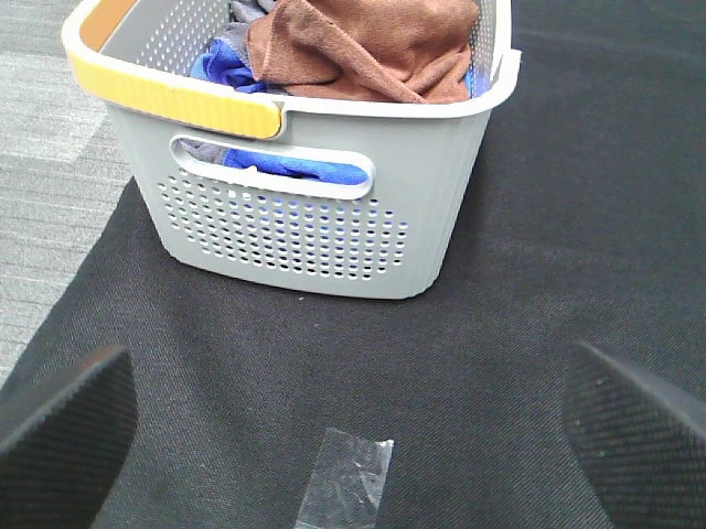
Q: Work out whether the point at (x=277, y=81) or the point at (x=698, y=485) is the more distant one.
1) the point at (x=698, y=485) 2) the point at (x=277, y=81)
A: 2)
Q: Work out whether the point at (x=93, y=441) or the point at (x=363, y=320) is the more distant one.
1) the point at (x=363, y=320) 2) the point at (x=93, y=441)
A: 1)
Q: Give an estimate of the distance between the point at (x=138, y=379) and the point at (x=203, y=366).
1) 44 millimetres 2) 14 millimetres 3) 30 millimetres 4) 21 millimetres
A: 1)
